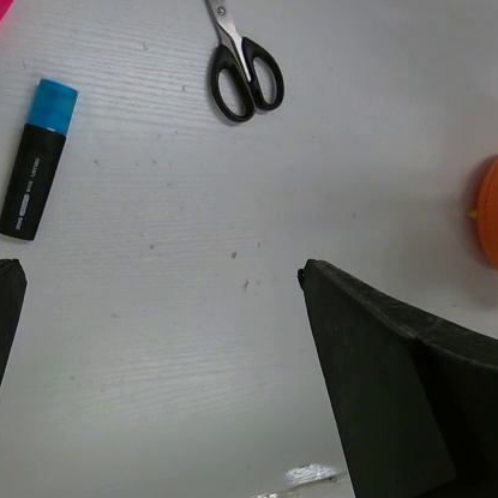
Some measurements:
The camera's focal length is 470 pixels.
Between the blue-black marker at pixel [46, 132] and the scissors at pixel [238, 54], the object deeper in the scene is the scissors.
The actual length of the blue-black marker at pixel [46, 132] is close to 4 inches.
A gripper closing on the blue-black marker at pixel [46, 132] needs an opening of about 1 inch.
